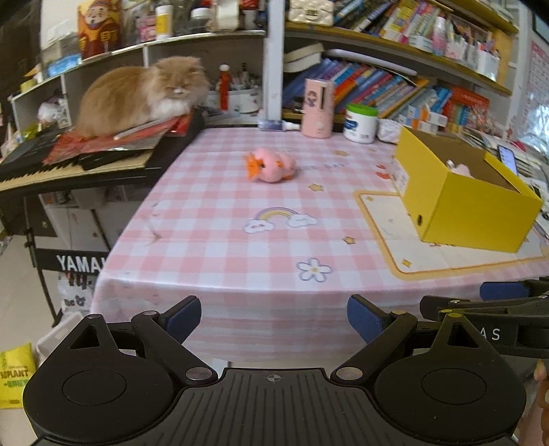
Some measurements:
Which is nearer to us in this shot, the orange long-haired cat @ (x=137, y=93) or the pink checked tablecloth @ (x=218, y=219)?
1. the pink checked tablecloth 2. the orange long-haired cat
1
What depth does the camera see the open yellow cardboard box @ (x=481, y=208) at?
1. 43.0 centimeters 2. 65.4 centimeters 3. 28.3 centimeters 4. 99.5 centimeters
3
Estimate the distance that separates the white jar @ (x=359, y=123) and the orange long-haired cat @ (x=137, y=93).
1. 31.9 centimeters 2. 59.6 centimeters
2
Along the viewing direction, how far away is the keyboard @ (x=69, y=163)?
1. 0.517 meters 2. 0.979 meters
1
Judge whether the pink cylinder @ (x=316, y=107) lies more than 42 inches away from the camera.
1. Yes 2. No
2
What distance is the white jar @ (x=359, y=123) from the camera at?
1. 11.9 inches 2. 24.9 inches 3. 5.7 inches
2
